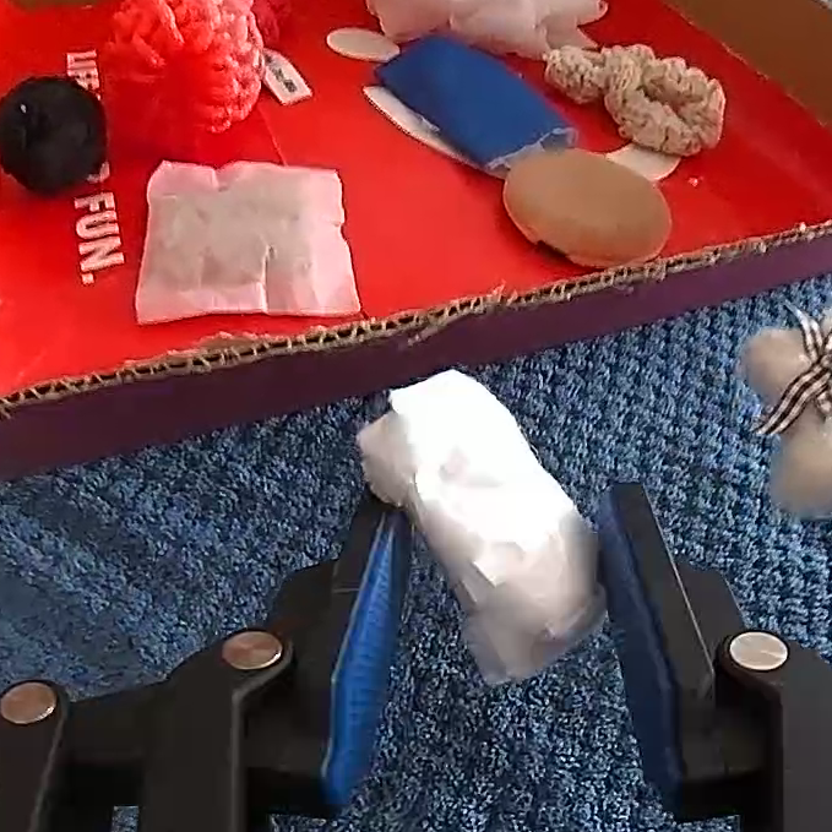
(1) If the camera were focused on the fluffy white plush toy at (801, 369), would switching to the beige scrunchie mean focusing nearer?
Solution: No
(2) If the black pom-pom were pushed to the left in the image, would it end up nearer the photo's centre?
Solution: No
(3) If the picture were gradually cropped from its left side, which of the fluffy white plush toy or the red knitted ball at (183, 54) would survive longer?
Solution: The fluffy white plush toy
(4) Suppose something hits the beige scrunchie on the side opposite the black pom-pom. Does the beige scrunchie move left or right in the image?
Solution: Left
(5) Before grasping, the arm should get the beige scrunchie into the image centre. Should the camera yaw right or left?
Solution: Right
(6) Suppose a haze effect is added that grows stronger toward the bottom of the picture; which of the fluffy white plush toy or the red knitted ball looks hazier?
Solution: The fluffy white plush toy
